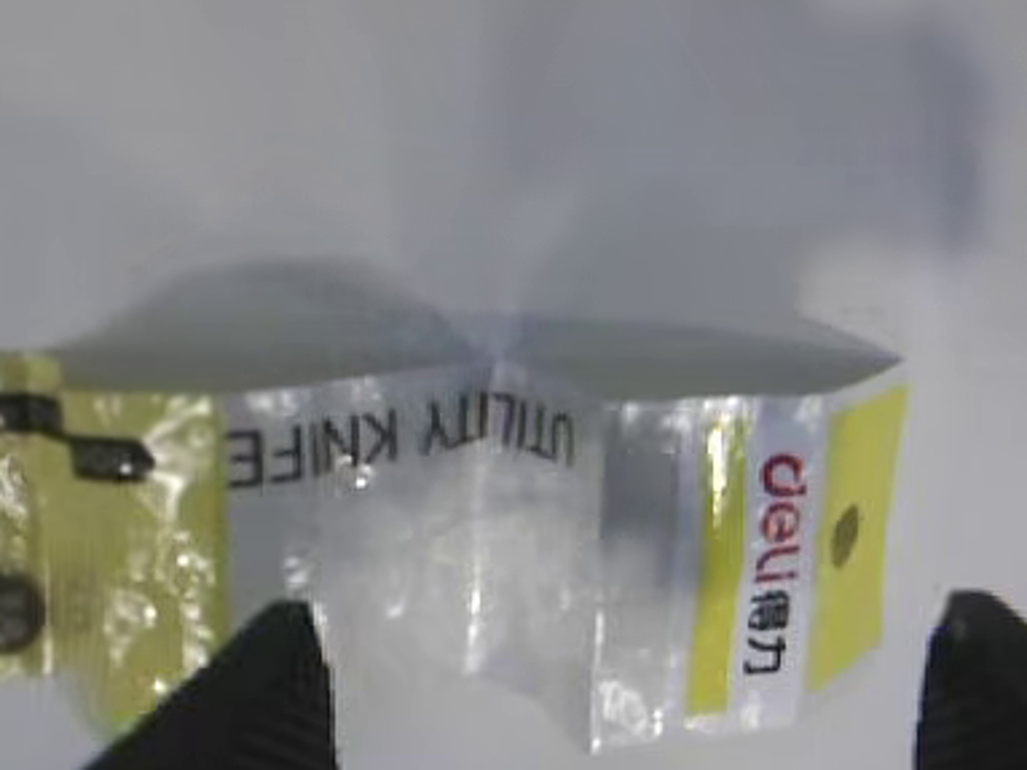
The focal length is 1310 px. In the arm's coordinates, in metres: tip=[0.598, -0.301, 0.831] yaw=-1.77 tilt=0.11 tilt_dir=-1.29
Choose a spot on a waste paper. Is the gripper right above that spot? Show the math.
Waste paper: pixel (414, 535)
Going straight down, the gripper lands at: (598, 534)
Offset right in the image ≈ -0.020 m
Offset up in the image ≈ -0.005 m
Image right, in the arm's axes = (cos(yaw), sin(yaw)) = (cos(-1.77), sin(-1.77)) = (-0.198, -0.980)
Image up, in the arm's axes = (-sin(yaw), cos(yaw)) = (0.980, -0.198)
Move = offset right × image right + offset up × image up = -0.020 × (-0.198, -0.980) + (-0.005) × (0.980, -0.198) = (-0.001, 0.021) m
Goal = tip + move = (0.598, -0.301) + (-0.001, 0.021) = (0.597, -0.280) m
Distance to move = √((-0.001)² + 0.021²) = 0.021 m
Lined up (within 0.02 m)? 0.021 ≥ 0.02, so no
